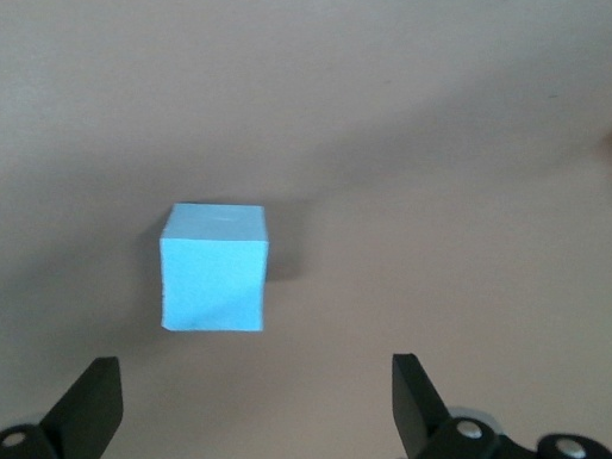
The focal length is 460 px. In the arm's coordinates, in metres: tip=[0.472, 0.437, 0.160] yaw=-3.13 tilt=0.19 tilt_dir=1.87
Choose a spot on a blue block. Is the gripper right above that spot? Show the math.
Blue block: pixel (214, 246)
Spot straight below the gripper: (256, 250)
Error right in the image ≈ -0.023 m
Error up in the image ≈ 0.004 m
Image right, in the arm's axes = (cos(yaw), sin(yaw)) = (cos(-3.13), sin(-3.13)) = (-1.000, -0.012)
Image up, in the arm's axes = (-sin(yaw), cos(yaw)) = (0.012, -1.000)
Move = error right · image right + error up · image up = -0.023 · (-1.000, -0.012) + 0.004 · (0.012, -1.000) = (0.023, -0.004) m
New position = tip + move = (0.472, 0.437) + (0.023, -0.004) = (0.495, 0.433) m
Distance to move = √(0.023² + (-0.004)²) = 0.023 m
Lined up (within 0.02 m)? 0.023 ≥ 0.02, so no
